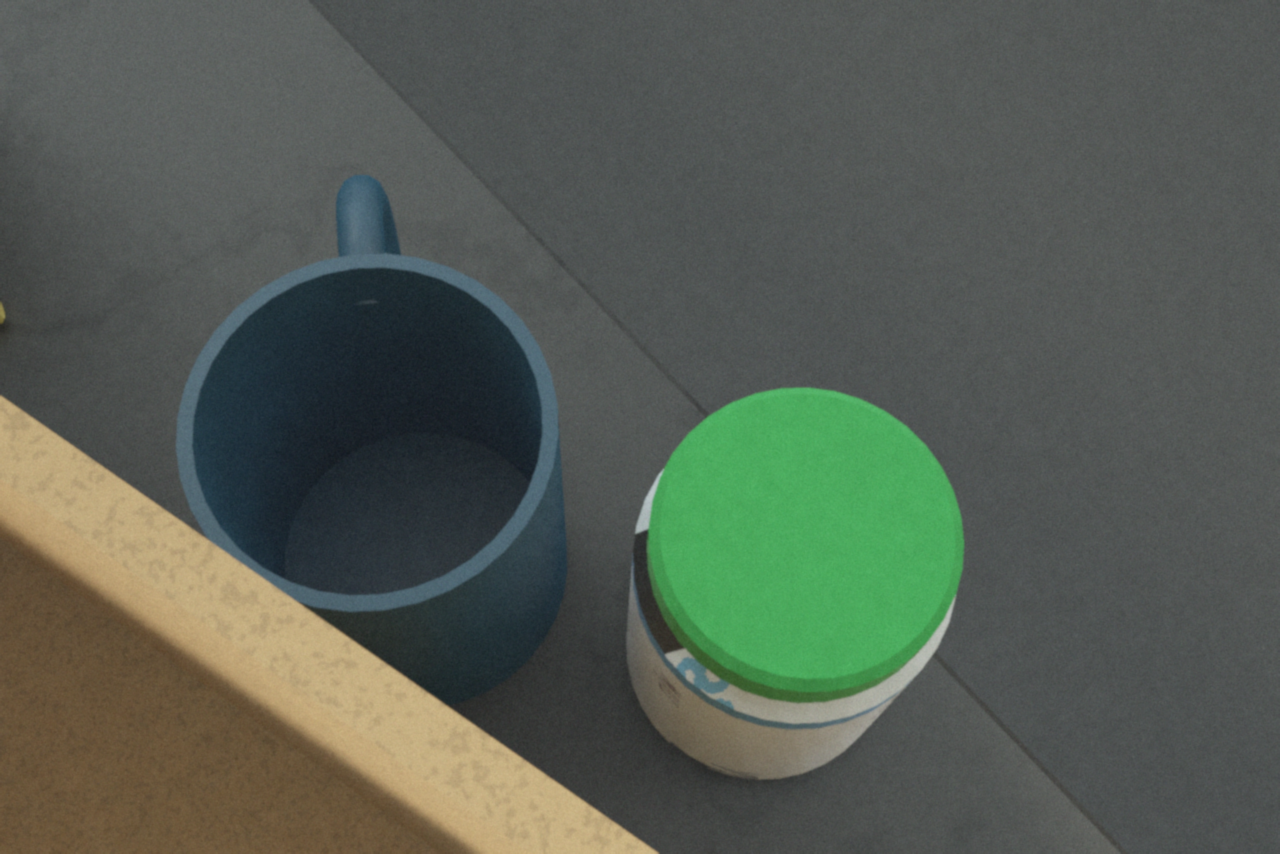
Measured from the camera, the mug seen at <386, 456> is 0.41 m away.
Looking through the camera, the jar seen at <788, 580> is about 0.30 m away.
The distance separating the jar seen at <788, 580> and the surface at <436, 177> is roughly 0.19 m.
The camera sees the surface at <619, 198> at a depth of 1.38 m.
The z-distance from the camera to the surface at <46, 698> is 0.39 m.
